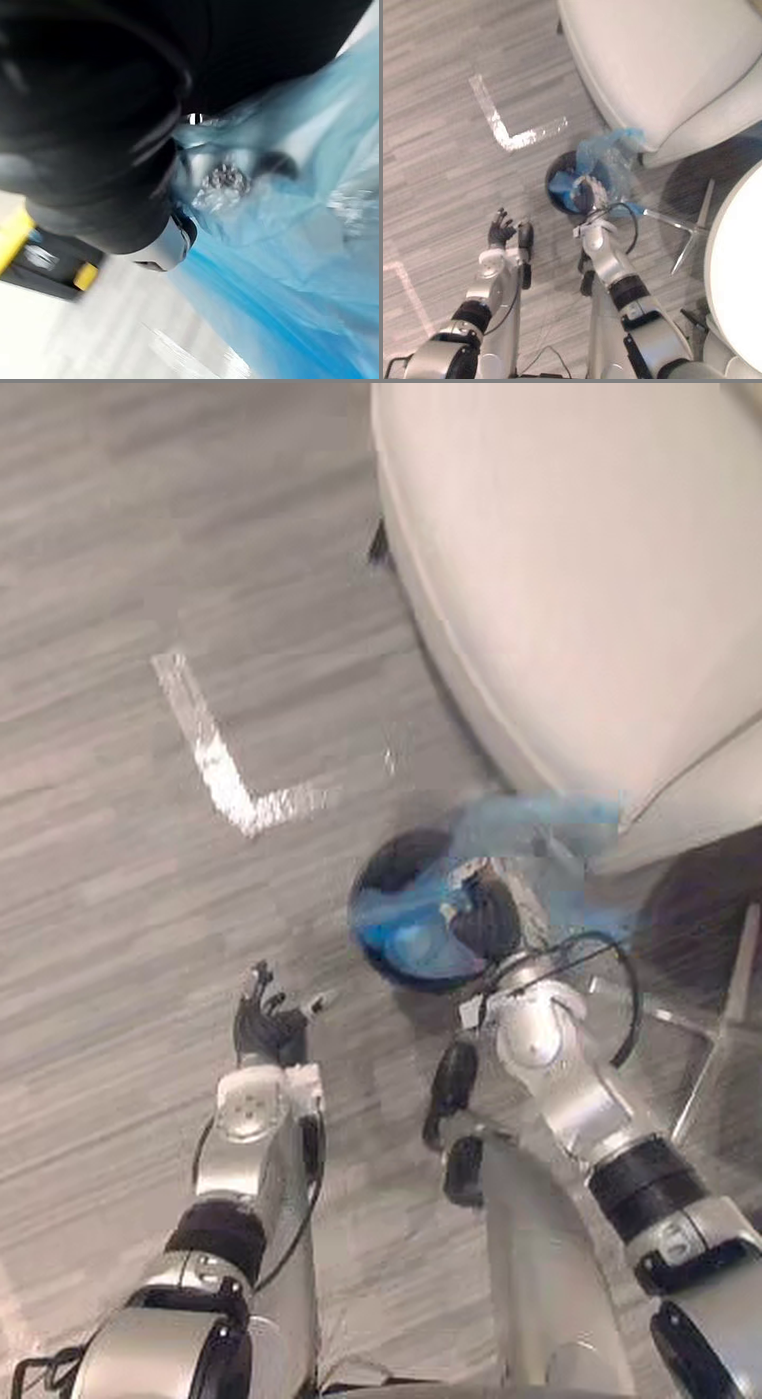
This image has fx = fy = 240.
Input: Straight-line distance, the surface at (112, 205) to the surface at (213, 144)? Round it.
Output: 2 in.
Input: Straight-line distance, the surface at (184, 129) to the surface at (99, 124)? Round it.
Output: 2 in.
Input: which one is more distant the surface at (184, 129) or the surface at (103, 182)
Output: The surface at (184, 129).
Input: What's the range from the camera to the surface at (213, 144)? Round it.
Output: 4 in.
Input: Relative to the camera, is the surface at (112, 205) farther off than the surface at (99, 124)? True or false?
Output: True.
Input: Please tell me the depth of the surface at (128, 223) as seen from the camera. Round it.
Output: 3 in.
